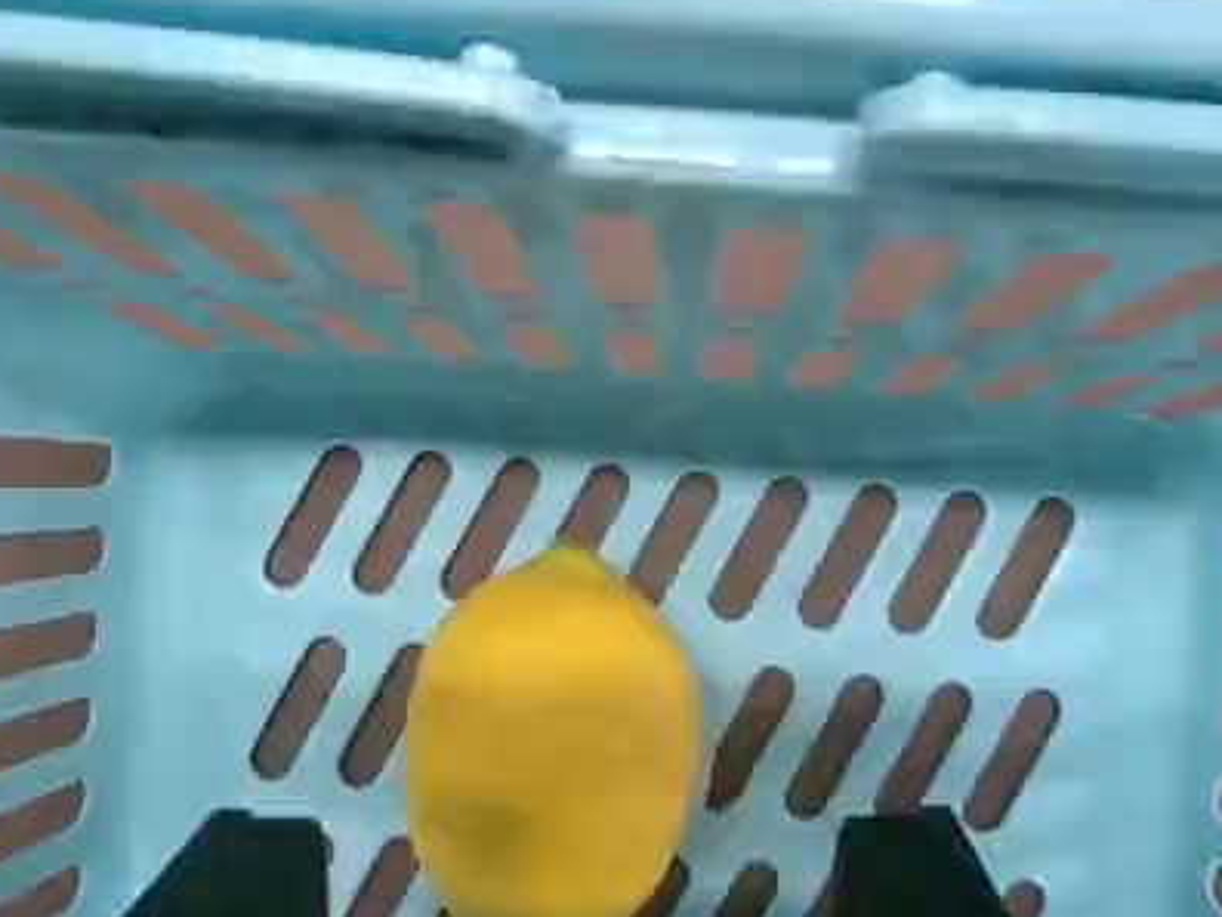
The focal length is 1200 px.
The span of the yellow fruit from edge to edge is 7.1 cm.
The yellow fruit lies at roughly 23.4 cm from the camera.
